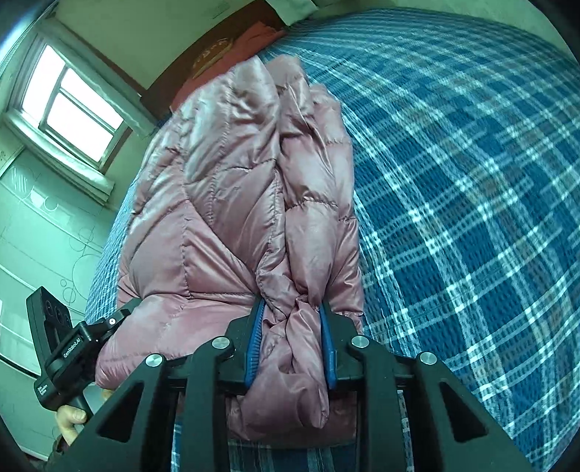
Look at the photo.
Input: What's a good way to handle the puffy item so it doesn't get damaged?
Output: Grip it gently by a thick fold and avoid dragging or pulling hard, so the thin shiny fabric doesn't snag or tear.
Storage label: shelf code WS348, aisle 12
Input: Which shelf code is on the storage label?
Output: The shelf code is WS348.
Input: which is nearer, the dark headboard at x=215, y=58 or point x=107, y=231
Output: dark headboard at x=215, y=58
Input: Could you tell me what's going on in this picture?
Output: A black gripper is holding a shiny pink quilted garment over a bed with a blue and white plaid cover, with a window off to the left.
